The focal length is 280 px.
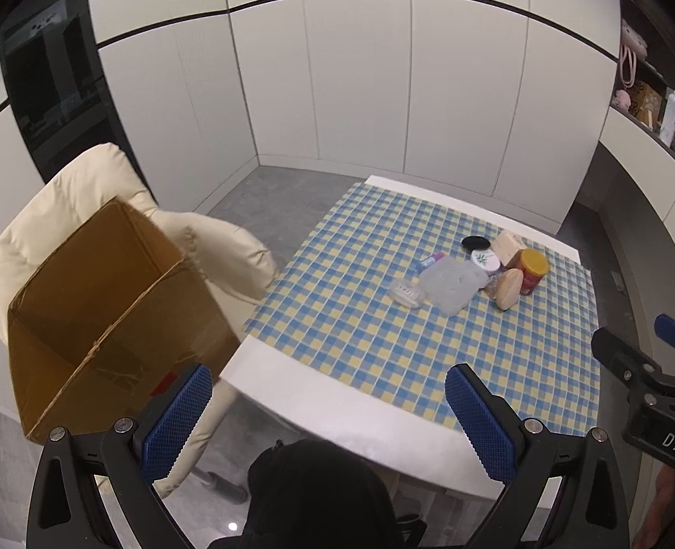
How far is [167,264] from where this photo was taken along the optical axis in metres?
0.421

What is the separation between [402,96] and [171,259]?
1.146 m

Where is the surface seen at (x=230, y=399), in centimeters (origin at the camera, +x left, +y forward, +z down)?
(17.2, 39.4, 20.2)

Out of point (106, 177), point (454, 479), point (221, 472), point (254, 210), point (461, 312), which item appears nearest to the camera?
point (454, 479)

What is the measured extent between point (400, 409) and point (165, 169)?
1.258m

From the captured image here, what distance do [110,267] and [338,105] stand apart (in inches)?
47.33

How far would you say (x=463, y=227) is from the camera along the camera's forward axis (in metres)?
0.515

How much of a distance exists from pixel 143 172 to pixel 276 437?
1.114m

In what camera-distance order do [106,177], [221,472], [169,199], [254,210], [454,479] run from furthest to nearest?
[254,210] > [169,199] > [221,472] > [106,177] > [454,479]

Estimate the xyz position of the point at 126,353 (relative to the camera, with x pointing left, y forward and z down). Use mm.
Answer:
(212, 212, 77)

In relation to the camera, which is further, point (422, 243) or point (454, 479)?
point (422, 243)

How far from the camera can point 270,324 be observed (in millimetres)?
391

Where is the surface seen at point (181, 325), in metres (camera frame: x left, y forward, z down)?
(0.176, 0.275, 0.056)

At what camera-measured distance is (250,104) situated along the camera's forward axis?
51.49 inches

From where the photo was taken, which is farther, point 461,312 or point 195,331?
point 461,312

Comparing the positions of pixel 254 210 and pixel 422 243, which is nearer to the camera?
pixel 422 243

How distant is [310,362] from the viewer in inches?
13.96

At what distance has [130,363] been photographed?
0.220 m

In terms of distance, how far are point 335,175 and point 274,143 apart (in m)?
0.415

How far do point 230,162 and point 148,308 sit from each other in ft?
4.623

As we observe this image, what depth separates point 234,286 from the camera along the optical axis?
1.551ft

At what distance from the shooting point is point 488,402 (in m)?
0.074

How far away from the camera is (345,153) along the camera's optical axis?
54.13 inches
